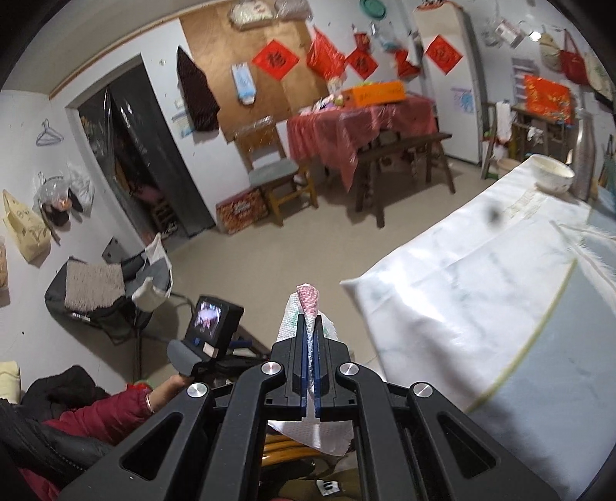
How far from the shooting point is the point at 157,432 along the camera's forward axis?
0.145 feet

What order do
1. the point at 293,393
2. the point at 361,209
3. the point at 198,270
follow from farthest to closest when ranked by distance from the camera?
1. the point at 198,270
2. the point at 361,209
3. the point at 293,393

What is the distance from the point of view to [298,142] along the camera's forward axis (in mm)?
1604

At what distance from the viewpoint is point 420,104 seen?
48.49 inches

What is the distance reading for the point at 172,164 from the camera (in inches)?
61.79

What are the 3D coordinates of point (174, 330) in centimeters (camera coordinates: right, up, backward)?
(-83.7, -43.1, -124.7)

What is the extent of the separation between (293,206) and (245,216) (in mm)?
419

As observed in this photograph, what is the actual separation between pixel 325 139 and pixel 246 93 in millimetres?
820

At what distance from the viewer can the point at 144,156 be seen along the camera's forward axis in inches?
57.06

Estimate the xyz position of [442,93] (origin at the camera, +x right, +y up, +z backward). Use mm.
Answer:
(1234, 1567, -1528)

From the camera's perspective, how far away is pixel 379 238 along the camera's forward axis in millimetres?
1196

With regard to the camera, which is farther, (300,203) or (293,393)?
(300,203)

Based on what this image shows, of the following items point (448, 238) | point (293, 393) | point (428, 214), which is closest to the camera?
point (293, 393)

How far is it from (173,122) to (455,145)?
231.6cm

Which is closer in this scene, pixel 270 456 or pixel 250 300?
pixel 270 456

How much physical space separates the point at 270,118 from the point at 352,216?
1.082 m

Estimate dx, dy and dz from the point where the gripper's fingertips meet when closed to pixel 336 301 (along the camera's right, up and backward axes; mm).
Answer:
(117, -142, -913)

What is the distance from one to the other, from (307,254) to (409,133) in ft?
3.460

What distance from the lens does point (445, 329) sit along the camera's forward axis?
0.177 metres

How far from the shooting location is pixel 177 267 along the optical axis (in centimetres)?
185.4

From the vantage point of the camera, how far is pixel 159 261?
113.1 cm

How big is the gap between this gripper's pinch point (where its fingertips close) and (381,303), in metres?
0.124

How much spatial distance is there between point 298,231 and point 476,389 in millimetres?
1447

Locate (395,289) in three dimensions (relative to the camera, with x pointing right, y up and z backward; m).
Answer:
(0.087, -0.028, -0.228)

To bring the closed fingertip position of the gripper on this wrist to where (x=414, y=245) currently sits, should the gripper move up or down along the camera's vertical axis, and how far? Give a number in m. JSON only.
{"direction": "up", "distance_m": 0.055}

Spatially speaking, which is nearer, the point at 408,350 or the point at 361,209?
the point at 408,350

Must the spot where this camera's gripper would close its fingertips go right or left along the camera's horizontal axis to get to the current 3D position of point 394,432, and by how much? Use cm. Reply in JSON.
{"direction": "right", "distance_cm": 2.1}
